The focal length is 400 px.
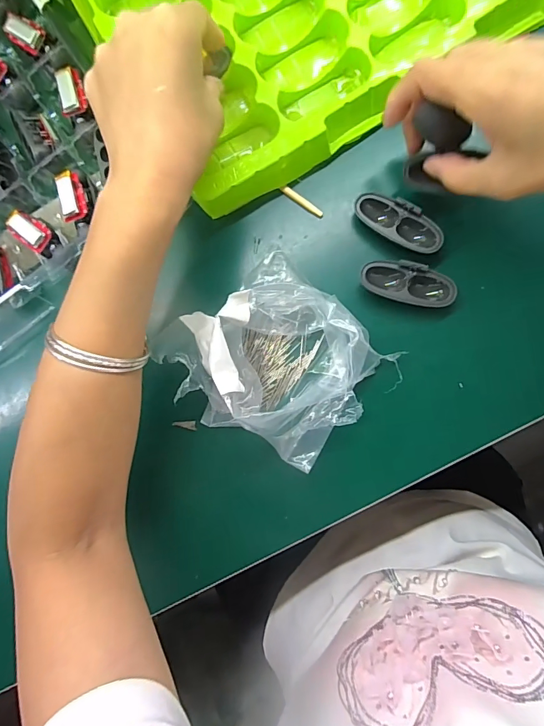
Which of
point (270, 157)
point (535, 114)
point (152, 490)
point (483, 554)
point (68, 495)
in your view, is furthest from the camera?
point (483, 554)

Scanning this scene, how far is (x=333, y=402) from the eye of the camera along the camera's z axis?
11.47 inches

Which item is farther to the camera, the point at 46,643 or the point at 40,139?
the point at 40,139

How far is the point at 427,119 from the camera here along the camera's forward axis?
0.815 ft

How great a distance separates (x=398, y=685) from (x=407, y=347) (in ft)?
0.711

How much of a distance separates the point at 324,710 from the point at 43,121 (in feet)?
1.514

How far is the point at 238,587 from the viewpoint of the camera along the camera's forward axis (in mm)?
973

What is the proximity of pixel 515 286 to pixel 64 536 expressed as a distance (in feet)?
1.140

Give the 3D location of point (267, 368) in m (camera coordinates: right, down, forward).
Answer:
(-0.004, 0.005, 0.315)

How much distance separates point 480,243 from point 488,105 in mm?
109

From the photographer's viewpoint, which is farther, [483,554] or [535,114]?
[483,554]

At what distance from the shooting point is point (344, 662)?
25.7 cm

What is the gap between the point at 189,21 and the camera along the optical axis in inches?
8.58

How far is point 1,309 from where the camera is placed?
34.2 cm

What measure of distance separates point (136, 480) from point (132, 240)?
0.617ft

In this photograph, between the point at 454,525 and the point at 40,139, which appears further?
the point at 454,525

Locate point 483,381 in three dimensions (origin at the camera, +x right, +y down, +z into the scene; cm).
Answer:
(15.9, 1.4, 30.4)

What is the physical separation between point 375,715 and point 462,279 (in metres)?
0.281

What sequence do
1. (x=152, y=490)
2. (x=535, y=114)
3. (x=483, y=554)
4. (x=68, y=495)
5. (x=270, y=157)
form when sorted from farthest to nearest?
(x=483, y=554), (x=152, y=490), (x=270, y=157), (x=68, y=495), (x=535, y=114)

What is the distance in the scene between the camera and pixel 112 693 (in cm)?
18.8

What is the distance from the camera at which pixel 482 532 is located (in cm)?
38.8

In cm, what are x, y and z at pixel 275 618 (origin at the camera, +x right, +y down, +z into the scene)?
(0.3, 27.5, 43.5)

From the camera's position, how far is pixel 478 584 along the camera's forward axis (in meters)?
0.279
